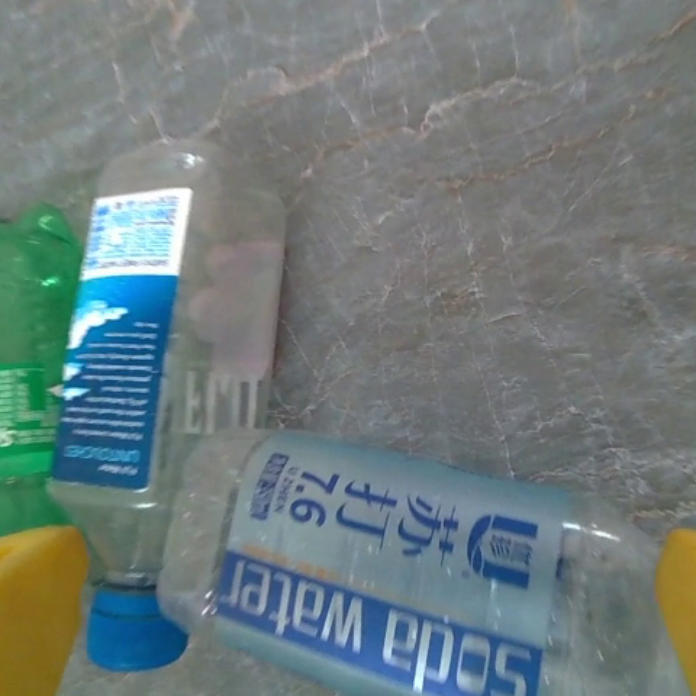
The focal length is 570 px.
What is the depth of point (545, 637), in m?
0.110
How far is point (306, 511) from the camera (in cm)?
13.2
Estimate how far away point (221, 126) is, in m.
0.237
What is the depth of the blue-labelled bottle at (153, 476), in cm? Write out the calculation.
Physical size ≈ 16.2 cm
Edge pixels: (127, 668), (199, 141)
Size in pixels = √((199 − 127)² + (668 − 141)²) = 532 px
Distance from the camera = focal length × physical size ÷ size in pixels = 570 × 16.2 ÷ 532 = 17.4 cm
